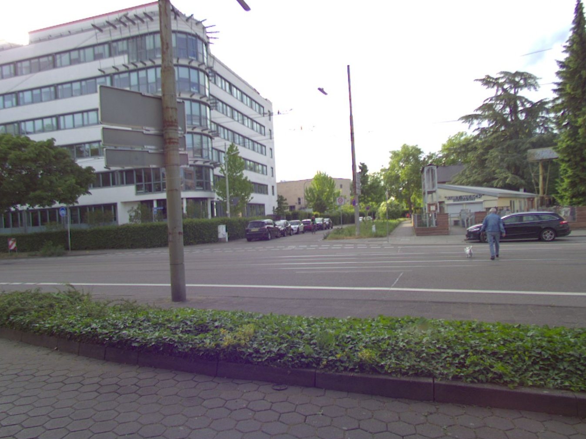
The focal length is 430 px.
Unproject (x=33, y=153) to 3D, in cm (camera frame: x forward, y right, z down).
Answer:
(2901, -1802, -444)

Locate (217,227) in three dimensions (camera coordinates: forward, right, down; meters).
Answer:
(33.88, -5.98, 0.60)

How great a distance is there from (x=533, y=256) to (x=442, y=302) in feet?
29.0

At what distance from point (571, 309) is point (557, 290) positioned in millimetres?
2525

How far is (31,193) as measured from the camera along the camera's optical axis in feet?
99.5

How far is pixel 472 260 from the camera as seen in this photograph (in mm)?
15074

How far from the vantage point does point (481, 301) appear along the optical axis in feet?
28.4

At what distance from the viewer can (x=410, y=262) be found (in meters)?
15.3

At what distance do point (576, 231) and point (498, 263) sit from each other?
16161 millimetres

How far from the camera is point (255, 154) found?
65430mm

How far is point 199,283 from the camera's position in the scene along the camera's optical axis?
41.6ft

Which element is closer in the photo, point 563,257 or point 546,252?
point 563,257

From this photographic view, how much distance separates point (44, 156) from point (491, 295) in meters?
30.3

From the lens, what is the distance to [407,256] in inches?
691

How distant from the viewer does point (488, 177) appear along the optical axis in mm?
71506

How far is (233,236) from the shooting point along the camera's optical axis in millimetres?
35980

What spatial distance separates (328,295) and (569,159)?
1605 inches

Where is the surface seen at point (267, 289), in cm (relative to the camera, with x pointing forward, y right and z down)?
(1106, -66, 174)

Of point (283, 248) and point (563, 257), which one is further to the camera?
point (283, 248)

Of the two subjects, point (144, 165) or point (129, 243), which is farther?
point (129, 243)

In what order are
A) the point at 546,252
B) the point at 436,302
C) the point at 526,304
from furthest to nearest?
1. the point at 546,252
2. the point at 436,302
3. the point at 526,304

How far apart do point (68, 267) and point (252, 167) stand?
45.4m

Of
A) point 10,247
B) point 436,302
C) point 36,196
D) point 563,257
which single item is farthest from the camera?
point 10,247
